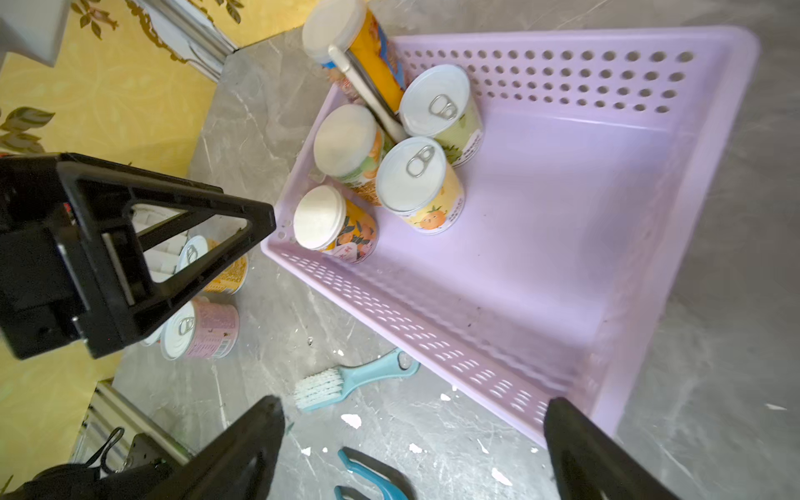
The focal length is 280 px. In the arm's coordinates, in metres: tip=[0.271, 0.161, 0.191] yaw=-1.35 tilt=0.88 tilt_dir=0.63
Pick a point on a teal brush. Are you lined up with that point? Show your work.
Teal brush: pixel (326, 388)
Going straight down, the gripper lands at: (481, 382)
Error right in the image ≈ -0.185 m
Error up in the image ≈ -0.018 m
Image right, in the arm's axes = (cos(yaw), sin(yaw)) = (cos(-1.35), sin(-1.35)) = (0.219, -0.976)
Image up, in the arm's axes = (-sin(yaw), cos(yaw)) = (0.976, 0.219)
Move = error right · image right + error up · image up = -0.185 · (0.219, -0.976) + (-0.018) · (0.976, 0.219) = (-0.058, 0.177) m
New position = tip + move = (0.271, 0.161) + (-0.058, 0.177) = (0.213, 0.338) m
Length of the move = √((-0.058)² + 0.177²) = 0.186 m
Lined up (within 0.02 m)? 0.186 ≥ 0.02, so no
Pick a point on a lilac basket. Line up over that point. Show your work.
Lilac basket: pixel (523, 301)
Going straight down, the gripper lands at: (481, 382)
Error right in the image ≈ 0.029 m
Error up in the image ≈ 0.061 m
Image right, in the arm's axes = (cos(yaw), sin(yaw)) = (cos(-1.35), sin(-1.35)) = (0.219, -0.976)
Image up, in the arm's axes = (-sin(yaw), cos(yaw)) = (0.976, 0.219)
Move = error right · image right + error up · image up = 0.029 · (0.219, -0.976) + 0.061 · (0.976, 0.219) = (0.066, -0.015) m
New position = tip + move = (0.271, 0.161) + (0.066, -0.015) = (0.337, 0.146) m
Length of the move = √(0.066² + (-0.015)²) = 0.068 m
Already lined up (within 0.02 m)? 0.068 ≥ 0.02, so no
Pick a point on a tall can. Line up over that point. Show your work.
Tall can: pixel (420, 190)
Going straight down, the gripper lands at: (481, 382)
Error right in the image ≈ -0.045 m
Error up in the image ≈ 0.154 m
Image right, in the arm's axes = (cos(yaw), sin(yaw)) = (cos(-1.35), sin(-1.35)) = (0.219, -0.976)
Image up, in the arm's axes = (-sin(yaw), cos(yaw)) = (0.976, 0.219)
Move = error right · image right + error up · image up = -0.045 · (0.219, -0.976) + 0.154 · (0.976, 0.219) = (0.140, 0.078) m
New position = tip + move = (0.271, 0.161) + (0.140, 0.078) = (0.411, 0.239) m
Length of the move = √(0.140² + 0.078²) = 0.160 m
Already lined up (within 0.02 m)? 0.160 ≥ 0.02, so no
